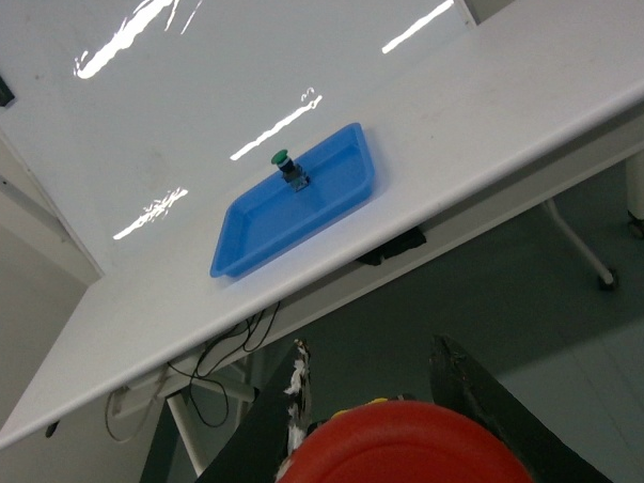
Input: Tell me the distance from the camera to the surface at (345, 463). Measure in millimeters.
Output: 63
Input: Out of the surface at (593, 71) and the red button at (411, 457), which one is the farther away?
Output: surface at (593, 71)
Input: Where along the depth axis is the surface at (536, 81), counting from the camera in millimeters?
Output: 604
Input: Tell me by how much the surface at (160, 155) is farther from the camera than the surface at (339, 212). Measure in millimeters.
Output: 456
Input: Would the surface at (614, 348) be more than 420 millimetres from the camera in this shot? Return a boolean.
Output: True
